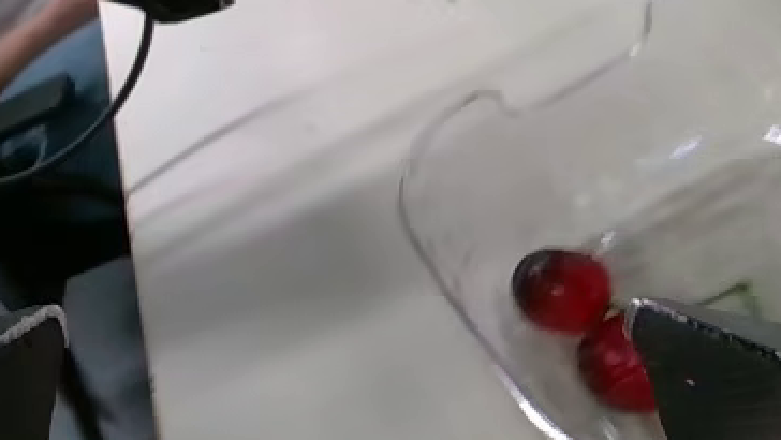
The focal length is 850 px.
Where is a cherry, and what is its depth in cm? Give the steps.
Position in the image: (561, 288)
Edges: (511, 283), (611, 299)
Span in the image = sqrt((611 - 511)^2 + (299 - 283)^2) = 101 px
Physical span: about 3.1 cm
Distance = focal length * physical span / span in the image = 850 * 3.1 / 101 = 26.1 cm
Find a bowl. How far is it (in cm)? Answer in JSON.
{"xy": [756, 159], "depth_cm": 28.6}
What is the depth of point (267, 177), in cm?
41.2
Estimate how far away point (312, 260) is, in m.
0.361
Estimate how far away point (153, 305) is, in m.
0.394
